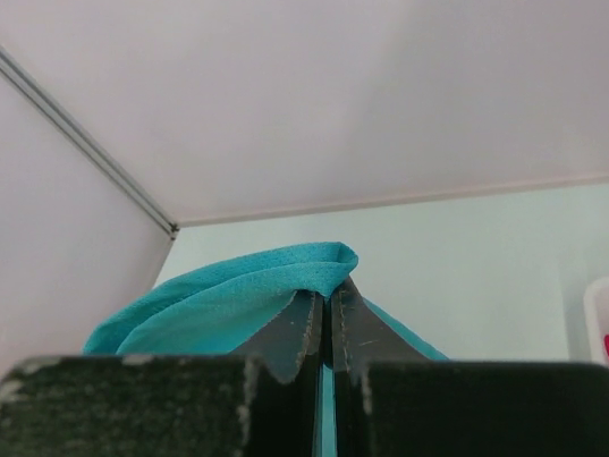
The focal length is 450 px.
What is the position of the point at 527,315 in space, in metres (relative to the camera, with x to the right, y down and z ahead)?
(0.353, 0.138, 0.678)

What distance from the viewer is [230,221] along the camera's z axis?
3.704ft

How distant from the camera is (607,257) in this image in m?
0.679

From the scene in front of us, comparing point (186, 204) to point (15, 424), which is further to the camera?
point (186, 204)

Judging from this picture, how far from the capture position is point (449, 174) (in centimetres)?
85.4

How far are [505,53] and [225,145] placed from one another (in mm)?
559

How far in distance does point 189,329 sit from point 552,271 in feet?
2.356

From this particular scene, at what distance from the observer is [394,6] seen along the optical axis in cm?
61.9

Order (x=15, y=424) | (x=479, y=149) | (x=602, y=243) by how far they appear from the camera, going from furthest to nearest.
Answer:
(x=479, y=149) → (x=602, y=243) → (x=15, y=424)

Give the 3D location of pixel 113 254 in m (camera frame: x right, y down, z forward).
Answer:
(-0.456, 0.063, 1.090)

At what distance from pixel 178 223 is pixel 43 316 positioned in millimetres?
399

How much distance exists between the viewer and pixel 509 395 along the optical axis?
0.103ft

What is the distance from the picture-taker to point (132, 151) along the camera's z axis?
102.5cm

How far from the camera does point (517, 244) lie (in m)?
0.760

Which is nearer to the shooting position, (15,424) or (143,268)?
(15,424)

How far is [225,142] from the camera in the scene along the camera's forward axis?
92.7 centimetres

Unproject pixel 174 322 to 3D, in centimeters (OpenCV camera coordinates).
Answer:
(-4.1, 3.0, 14.2)

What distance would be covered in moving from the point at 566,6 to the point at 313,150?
48.3cm

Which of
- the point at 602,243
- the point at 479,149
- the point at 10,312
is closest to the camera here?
the point at 602,243

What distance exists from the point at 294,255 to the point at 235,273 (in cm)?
2.0

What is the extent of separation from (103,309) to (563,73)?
40.88 inches

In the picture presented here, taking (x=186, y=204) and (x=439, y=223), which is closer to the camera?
(x=439, y=223)

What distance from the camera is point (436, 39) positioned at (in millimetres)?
645
